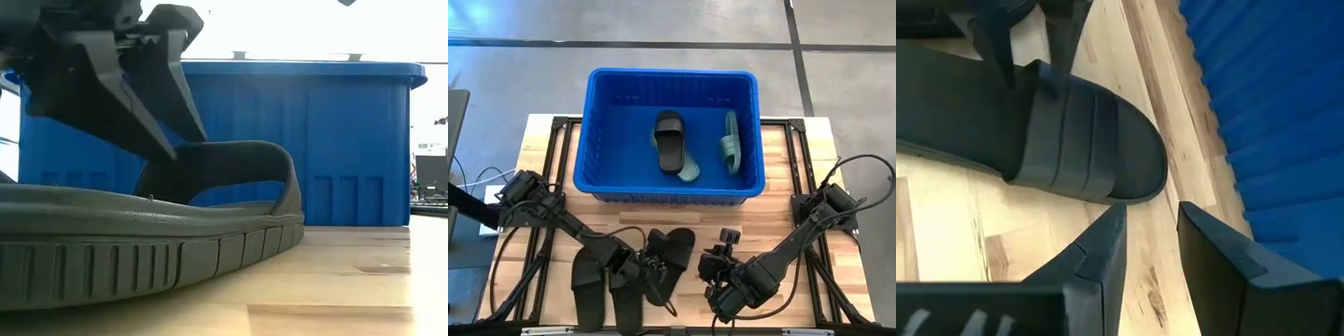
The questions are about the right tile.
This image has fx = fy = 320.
1. is the slide at x=1002, y=131 more right than the gripper fingers
A: No
B: Yes
A
2. Teleop check — nudging the hand 8cm forward, would it still be short of the slide at x=1002, y=131?
A: Yes
B: No
A
